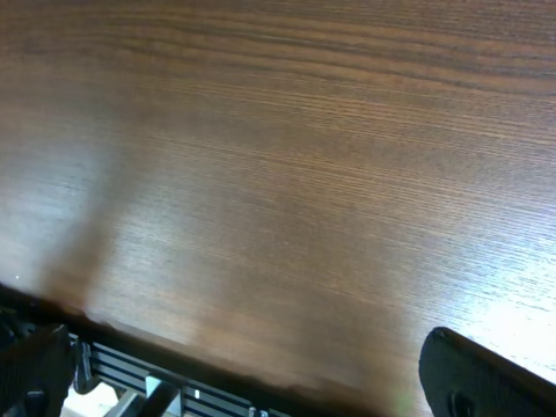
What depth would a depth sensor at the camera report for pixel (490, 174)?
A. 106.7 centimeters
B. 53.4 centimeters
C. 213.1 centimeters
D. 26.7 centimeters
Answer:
D
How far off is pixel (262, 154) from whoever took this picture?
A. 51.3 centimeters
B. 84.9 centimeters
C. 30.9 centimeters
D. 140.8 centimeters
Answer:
C
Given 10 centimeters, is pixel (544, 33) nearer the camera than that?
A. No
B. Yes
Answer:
A
